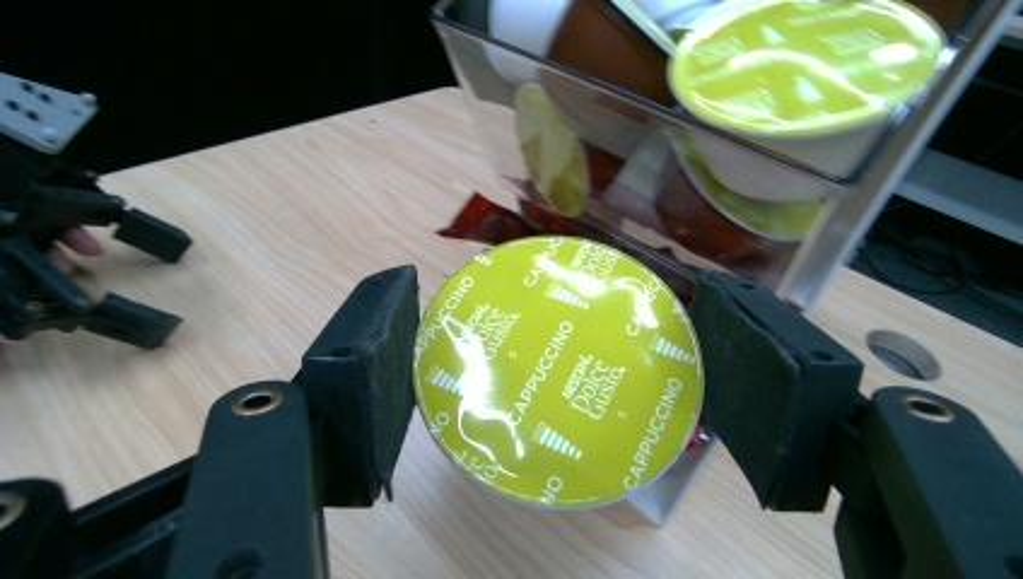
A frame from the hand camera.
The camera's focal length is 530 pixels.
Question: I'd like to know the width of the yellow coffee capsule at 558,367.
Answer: ~5 centimetres

